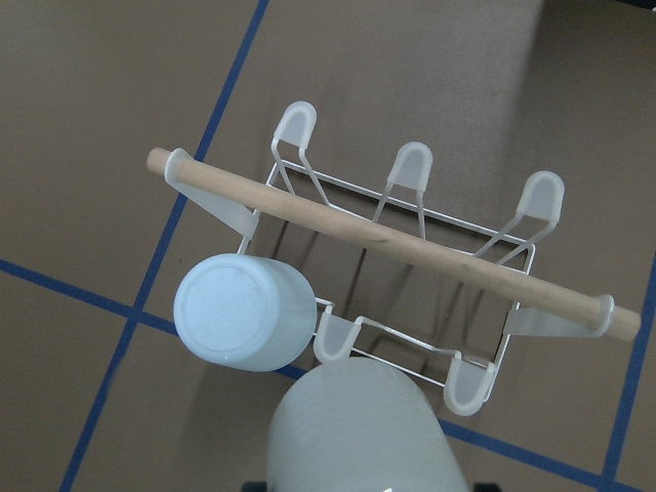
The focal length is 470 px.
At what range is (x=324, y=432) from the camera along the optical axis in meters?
0.147

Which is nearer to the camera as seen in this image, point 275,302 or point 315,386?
point 315,386

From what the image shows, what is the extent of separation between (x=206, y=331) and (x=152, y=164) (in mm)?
92

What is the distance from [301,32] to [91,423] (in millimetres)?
396

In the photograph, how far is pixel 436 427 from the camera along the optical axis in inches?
6.43

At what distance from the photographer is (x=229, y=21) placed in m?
0.458

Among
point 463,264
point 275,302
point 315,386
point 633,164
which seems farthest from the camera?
point 633,164

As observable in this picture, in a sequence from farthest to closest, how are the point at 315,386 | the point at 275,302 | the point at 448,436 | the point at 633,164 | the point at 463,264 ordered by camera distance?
1. the point at 633,164
2. the point at 448,436
3. the point at 275,302
4. the point at 463,264
5. the point at 315,386

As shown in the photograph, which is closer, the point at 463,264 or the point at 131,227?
the point at 463,264

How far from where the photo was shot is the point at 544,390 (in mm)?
370

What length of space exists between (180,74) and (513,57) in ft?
1.007

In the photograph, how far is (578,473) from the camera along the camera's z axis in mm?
357

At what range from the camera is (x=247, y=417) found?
0.388m

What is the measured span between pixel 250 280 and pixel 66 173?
0.297 metres

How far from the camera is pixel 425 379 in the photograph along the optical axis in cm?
37.5

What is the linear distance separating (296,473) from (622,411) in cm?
32.9

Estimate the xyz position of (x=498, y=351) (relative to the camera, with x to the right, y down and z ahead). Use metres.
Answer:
(0.135, 0.085, 0.377)

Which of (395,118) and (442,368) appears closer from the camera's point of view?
(442,368)

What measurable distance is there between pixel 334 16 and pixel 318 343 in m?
0.337

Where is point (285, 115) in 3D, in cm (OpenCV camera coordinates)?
(-2.5, -7.3, 26.6)

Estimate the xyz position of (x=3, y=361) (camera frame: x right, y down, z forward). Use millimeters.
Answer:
(-288, 103, 417)

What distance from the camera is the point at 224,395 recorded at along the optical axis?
393 millimetres

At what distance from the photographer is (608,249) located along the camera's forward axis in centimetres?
38.4
